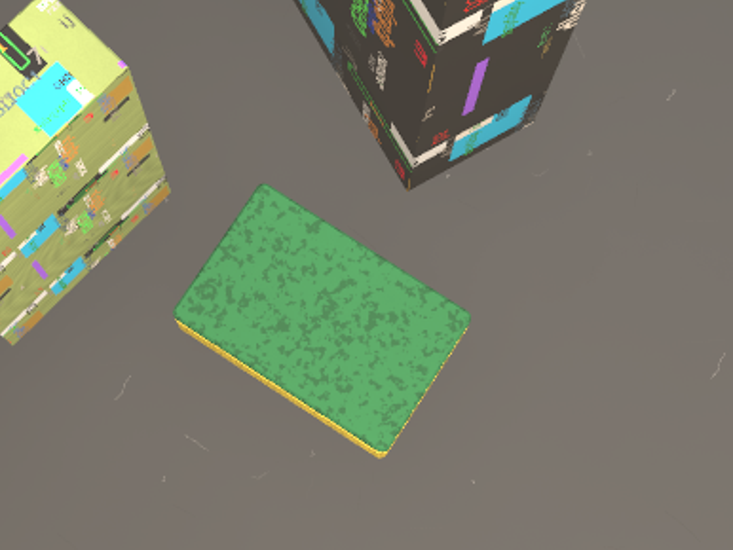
Are the camera and the sponge at pixel (321, 319) separated by more than 0.5 metres? (yes/no)

yes

How far does the camera sit from the spot at pixel (726, 260)?

0.685 metres

Depth to the spot at pixel (33, 215), please.

0.564 metres

For the log: distance between the spot at pixel (375, 74) and the sponge at pixel (321, 319)?

0.096 metres

0.9 metres: is the spot at pixel (226, 340) farther than that from the camera? (yes/no)

no

